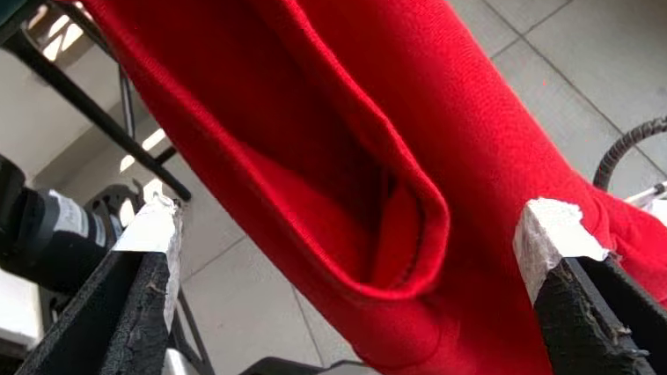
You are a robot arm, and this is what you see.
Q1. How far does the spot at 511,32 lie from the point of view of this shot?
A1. about 111.6 centimetres

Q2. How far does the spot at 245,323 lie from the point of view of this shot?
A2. about 110.2 centimetres

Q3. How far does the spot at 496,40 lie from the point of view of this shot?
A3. about 112.5 centimetres

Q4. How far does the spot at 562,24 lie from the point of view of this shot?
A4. about 106.5 centimetres

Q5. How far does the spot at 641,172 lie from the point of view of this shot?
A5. about 85.9 centimetres

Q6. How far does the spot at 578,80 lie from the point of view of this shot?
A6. about 99.1 centimetres

